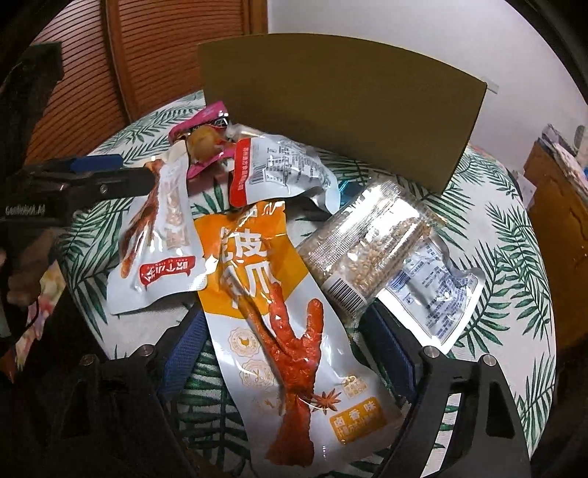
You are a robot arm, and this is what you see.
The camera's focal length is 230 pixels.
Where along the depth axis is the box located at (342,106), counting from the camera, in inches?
7
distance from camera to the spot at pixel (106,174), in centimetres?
9
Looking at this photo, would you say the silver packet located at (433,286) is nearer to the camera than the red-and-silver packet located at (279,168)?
yes
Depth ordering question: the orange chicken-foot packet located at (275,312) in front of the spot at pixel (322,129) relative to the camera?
yes
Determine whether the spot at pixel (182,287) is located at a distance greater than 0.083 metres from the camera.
yes
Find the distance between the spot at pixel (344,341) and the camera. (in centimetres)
9
